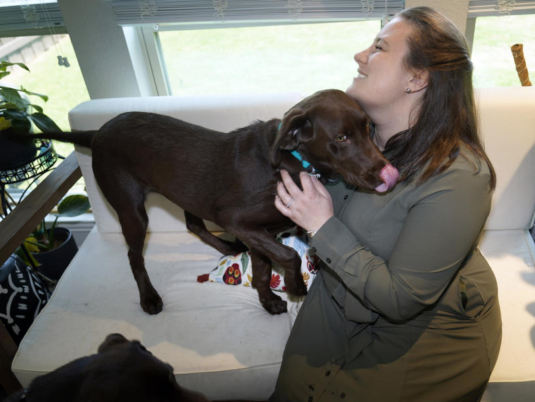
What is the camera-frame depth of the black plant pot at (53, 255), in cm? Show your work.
Opposite edges: (69, 229), (41, 274)
Actual size parallel to the image plane ≈ 32.8 cm
Apparent size = √((69 − 41)² + (274 − 229)²) = 53 px
Focal length ≈ 450 px
Depth = focal length × actual size / apparent size = 450 × 32.8 / 53 = 278.5 cm
